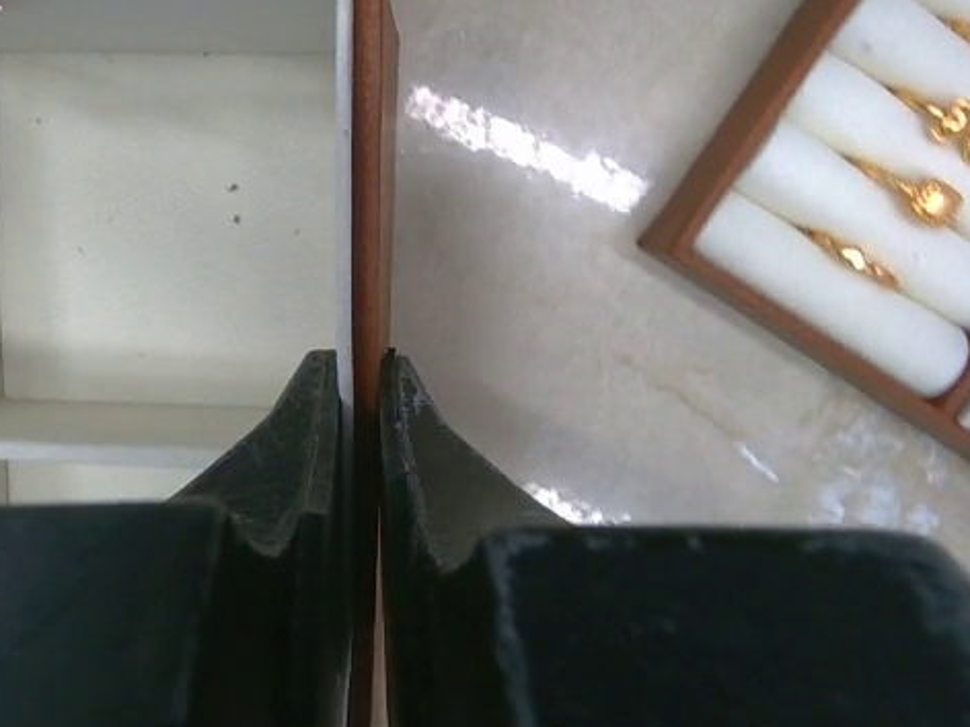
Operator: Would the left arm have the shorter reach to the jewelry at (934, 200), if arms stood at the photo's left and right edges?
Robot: No.
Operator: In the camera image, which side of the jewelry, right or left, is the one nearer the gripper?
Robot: Left.
